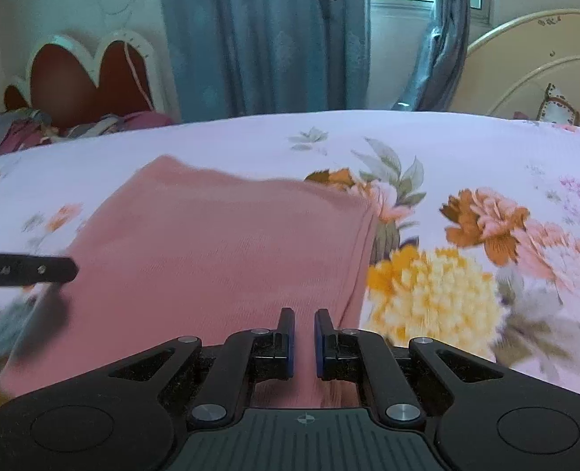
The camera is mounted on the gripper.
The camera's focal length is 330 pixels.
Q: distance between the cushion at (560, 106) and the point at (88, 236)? Approximately 1494 mm.
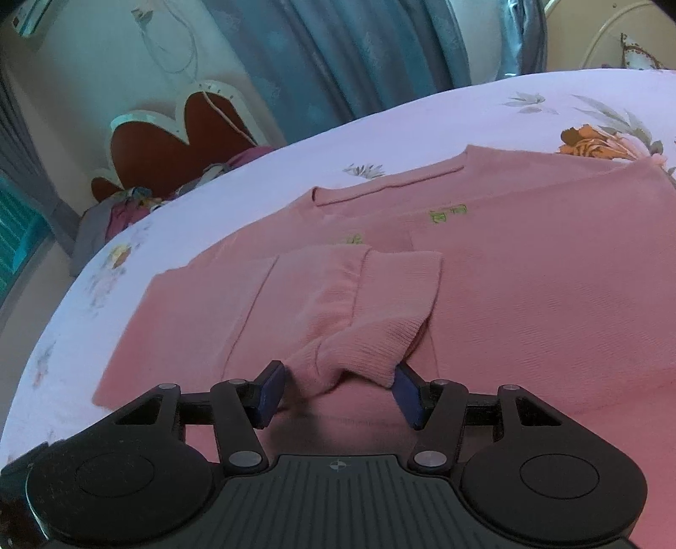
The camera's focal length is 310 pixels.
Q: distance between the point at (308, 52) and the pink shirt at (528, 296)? Approximately 1222 mm.
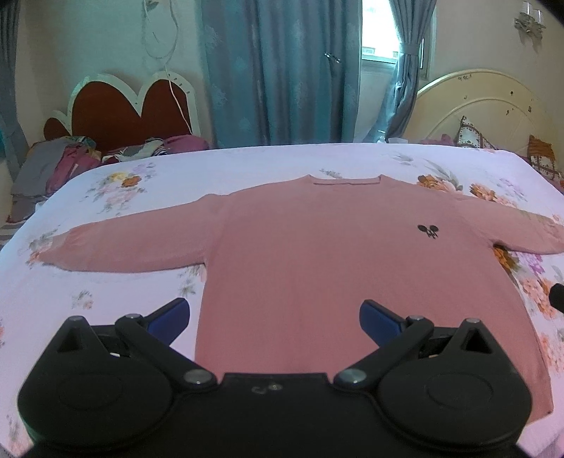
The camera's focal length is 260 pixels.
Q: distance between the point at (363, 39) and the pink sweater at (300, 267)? Approximately 1449 mm.
